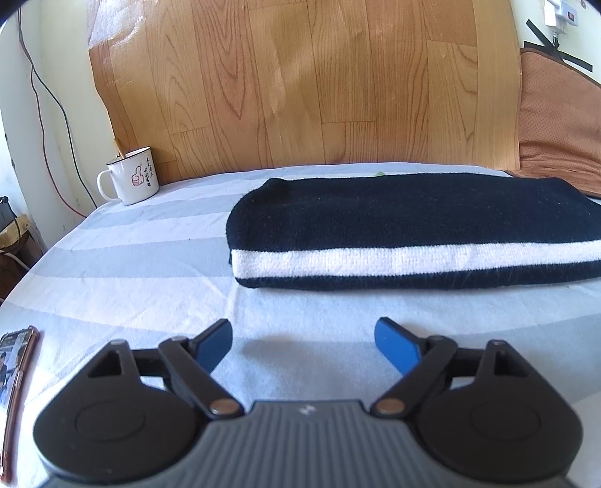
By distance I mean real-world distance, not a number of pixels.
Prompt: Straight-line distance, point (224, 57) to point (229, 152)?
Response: 0.165 m

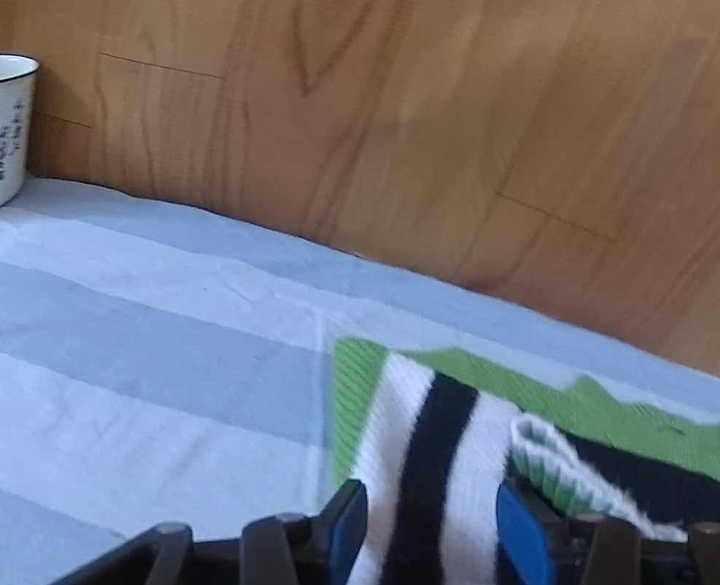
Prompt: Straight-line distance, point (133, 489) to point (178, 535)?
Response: 0.096 m

